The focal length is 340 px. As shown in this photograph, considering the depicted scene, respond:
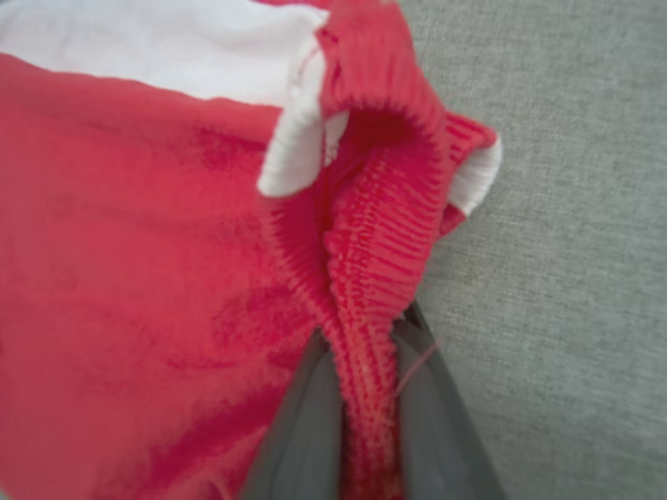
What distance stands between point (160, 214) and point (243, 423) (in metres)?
0.066

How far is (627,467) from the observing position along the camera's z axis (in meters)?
0.077

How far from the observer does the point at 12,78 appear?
0.125 metres

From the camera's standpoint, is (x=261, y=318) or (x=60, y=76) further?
(x=60, y=76)

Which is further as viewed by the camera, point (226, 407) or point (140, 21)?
point (140, 21)

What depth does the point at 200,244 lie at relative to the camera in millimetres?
105

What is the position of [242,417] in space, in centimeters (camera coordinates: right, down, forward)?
(-2.5, 4.6, 9.6)

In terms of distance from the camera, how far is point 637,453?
0.076m

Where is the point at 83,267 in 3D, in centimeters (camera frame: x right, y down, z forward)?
(-8.1, 0.6, 11.5)

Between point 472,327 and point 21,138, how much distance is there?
0.163m

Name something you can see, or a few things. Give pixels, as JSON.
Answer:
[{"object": "elastic waistband", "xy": [374, 257]}]

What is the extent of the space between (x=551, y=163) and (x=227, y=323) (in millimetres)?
100

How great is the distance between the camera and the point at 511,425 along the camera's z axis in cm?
8.4

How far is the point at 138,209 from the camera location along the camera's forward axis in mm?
111

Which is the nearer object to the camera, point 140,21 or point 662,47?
point 662,47

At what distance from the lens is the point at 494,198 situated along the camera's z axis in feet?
0.295

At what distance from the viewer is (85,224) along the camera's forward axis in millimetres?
115
